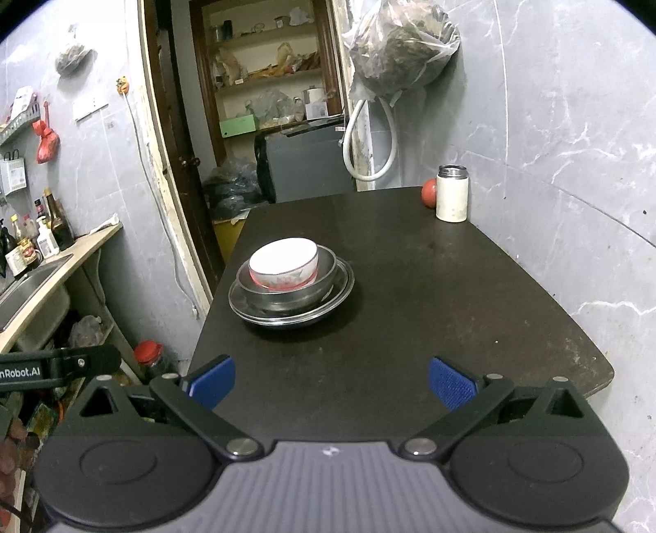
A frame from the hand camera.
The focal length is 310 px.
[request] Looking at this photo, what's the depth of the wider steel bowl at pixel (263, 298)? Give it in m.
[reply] 0.344 metres.
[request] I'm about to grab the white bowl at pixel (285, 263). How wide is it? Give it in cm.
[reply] 8.7 centimetres.
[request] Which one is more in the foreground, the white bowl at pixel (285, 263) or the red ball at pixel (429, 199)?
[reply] The white bowl.
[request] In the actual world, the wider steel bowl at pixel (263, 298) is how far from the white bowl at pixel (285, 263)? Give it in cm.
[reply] 4.9 centimetres.
